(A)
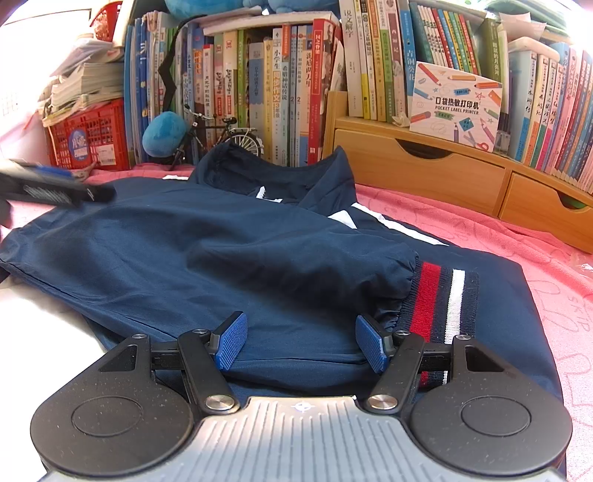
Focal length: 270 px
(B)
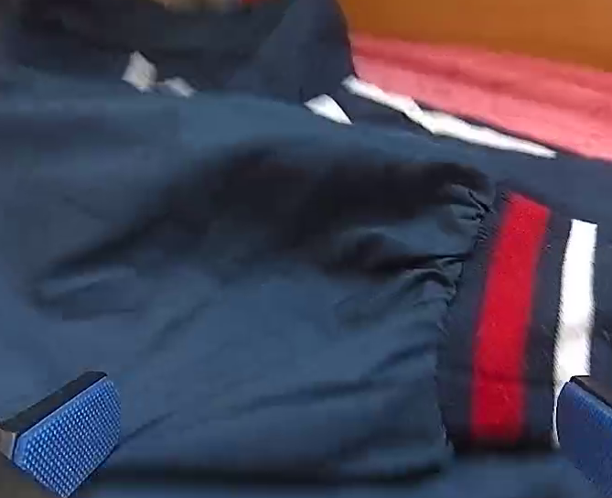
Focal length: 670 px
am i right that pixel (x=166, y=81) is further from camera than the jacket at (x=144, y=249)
yes
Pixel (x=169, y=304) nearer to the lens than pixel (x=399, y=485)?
no
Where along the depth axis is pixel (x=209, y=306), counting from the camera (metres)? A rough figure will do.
around 0.18 m
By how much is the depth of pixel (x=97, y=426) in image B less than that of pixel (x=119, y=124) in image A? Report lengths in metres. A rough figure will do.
0.27 m
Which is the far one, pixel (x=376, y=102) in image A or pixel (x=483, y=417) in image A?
pixel (x=376, y=102) in image A
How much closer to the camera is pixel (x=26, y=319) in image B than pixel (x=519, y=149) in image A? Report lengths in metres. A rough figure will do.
0.09 m
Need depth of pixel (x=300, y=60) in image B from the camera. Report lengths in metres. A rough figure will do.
around 0.29 m
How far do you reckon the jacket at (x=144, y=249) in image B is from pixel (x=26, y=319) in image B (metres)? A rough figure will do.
around 0.04 m
